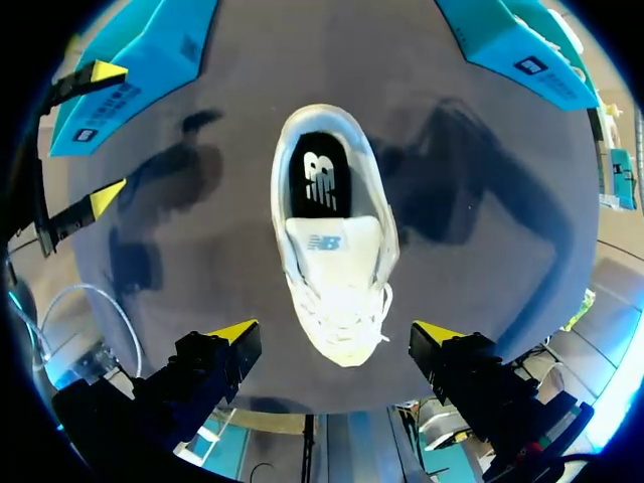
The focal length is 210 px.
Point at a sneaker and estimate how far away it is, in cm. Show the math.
Location: (332, 262)
Edge pixels: (278, 248), (394, 221)
Size in the image = √((394 - 278)² + (248 - 221)²) = 119 px
Real size ≈ 8.7 cm
Distance from the camera = focal length × real size / size in the image = 210 × 8.7 / 119 = 15.4 cm
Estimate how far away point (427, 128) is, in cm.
22.1
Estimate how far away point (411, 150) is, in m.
0.23
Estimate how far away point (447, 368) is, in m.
0.06
